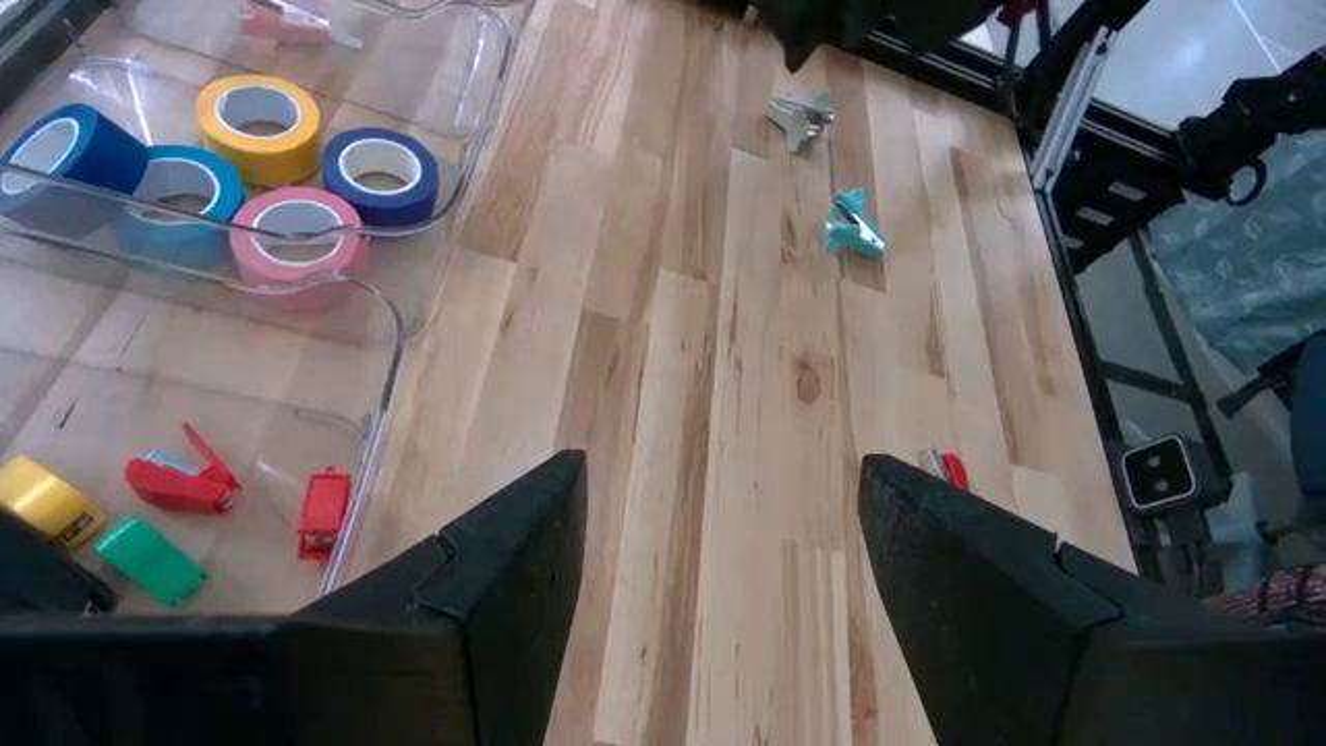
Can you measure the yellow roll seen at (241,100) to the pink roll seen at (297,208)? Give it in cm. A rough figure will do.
approximately 8 cm
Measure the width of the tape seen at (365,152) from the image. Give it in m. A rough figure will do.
approximately 0.06 m
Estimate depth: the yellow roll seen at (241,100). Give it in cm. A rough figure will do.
approximately 37 cm
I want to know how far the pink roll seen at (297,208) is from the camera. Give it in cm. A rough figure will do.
approximately 35 cm
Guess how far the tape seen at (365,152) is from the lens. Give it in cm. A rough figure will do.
approximately 38 cm
